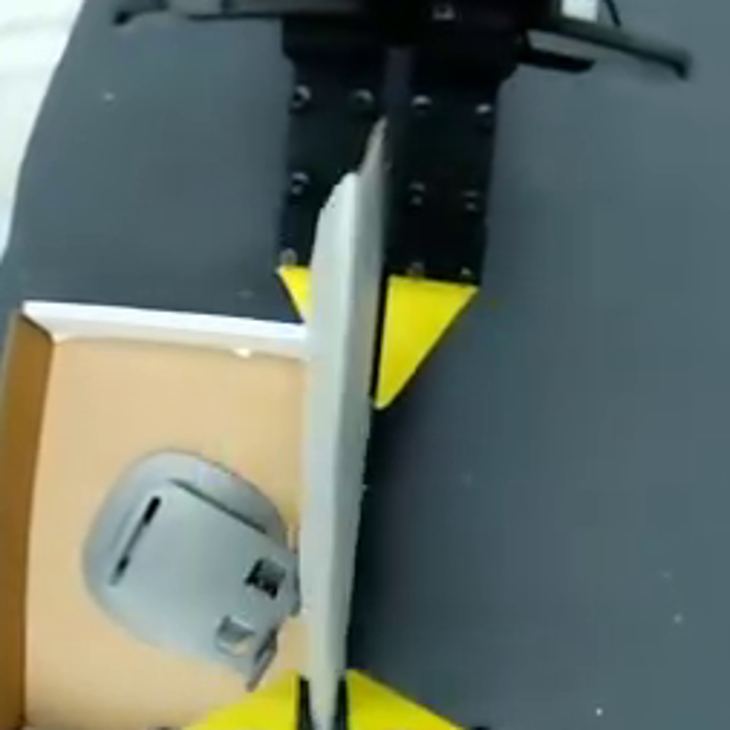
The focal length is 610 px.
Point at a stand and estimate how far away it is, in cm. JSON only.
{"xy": [180, 555], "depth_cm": 23.9}
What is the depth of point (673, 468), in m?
0.260
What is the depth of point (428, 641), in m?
0.258
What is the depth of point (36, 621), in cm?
25.4
